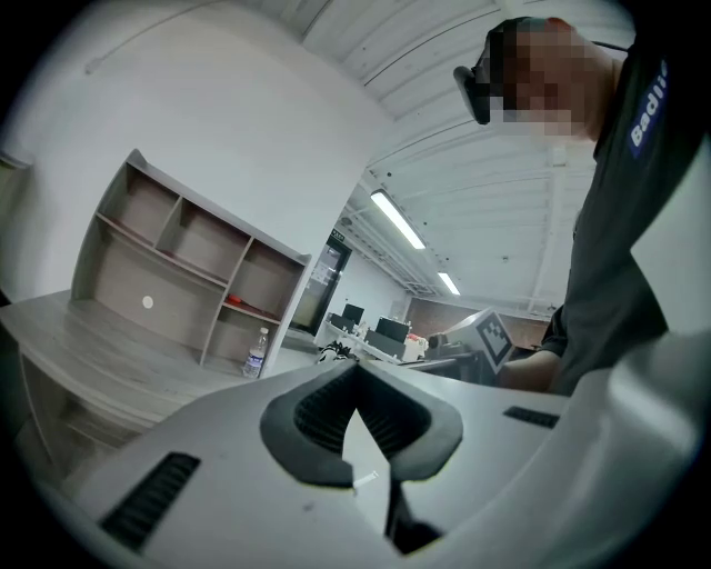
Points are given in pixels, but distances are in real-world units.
Input: Could you work out the distance between point 420,163 and point 300,343?
Output: Approximately 3.65 m
Input: What is the distance between the camera and point 207,222?
Output: Approximately 0.52 m
Input: Tell me if point 420,163 is nearer to the camera than 2.9 m.
Output: Yes
Input: What distance separates point 221,341 from the camera?
Output: Approximately 0.60 m
Input: Point 300,343 further away than point 491,225?
Output: Yes
Input: i need the depth for point 404,195
Output: Approximately 2.14 m
